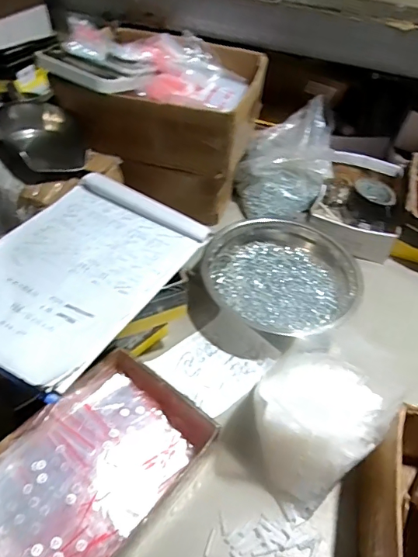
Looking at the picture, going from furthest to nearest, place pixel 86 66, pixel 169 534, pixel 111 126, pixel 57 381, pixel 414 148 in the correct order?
pixel 414 148
pixel 111 126
pixel 86 66
pixel 169 534
pixel 57 381

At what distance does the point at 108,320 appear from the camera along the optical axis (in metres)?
0.509

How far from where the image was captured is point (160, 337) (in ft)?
2.242

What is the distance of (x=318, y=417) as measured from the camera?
535 mm

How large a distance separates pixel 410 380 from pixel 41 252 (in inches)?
24.80

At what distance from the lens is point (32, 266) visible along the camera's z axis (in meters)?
0.556

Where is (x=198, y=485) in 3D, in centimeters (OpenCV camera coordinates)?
(-1.3, 25.3, 54.8)

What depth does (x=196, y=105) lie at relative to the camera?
714 millimetres

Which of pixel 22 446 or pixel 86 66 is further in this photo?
pixel 86 66

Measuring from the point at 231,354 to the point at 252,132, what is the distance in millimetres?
449

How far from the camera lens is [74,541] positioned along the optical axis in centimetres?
45.8

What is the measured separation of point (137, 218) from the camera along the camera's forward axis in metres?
0.630

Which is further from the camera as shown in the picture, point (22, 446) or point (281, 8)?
point (281, 8)

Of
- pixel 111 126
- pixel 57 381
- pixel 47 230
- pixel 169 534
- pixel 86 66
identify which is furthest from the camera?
pixel 111 126

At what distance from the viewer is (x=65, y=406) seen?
21.63 inches

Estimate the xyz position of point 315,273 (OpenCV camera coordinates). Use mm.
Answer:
(187, -9, 785)

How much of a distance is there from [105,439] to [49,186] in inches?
15.28

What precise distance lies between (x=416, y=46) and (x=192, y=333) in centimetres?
69.1

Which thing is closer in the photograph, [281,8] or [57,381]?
[57,381]

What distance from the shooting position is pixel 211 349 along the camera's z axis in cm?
68.5

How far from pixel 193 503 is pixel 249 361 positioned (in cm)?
21.4

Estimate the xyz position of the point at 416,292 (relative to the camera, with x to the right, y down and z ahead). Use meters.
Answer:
(0.395, 0.027, 0.851)

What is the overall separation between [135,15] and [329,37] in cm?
37.9
